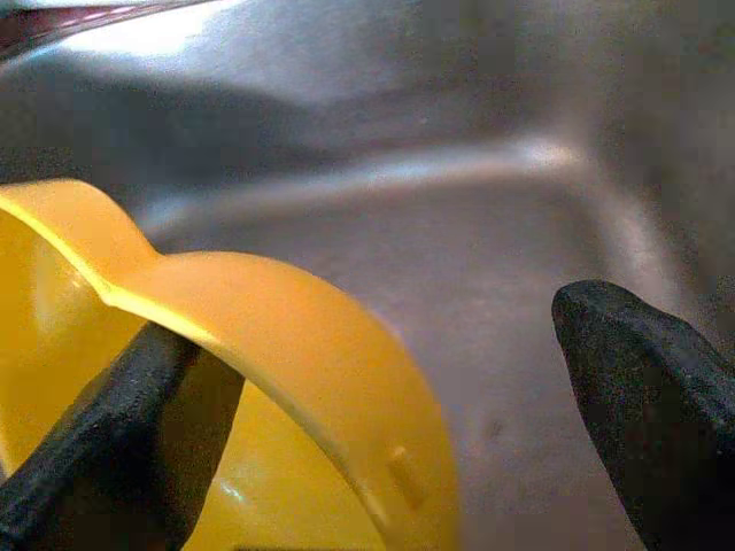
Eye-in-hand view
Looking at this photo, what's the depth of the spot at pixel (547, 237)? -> roughly 278 millimeters
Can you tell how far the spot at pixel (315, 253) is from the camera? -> roughly 313 millimeters
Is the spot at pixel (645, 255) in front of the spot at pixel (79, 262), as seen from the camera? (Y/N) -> N
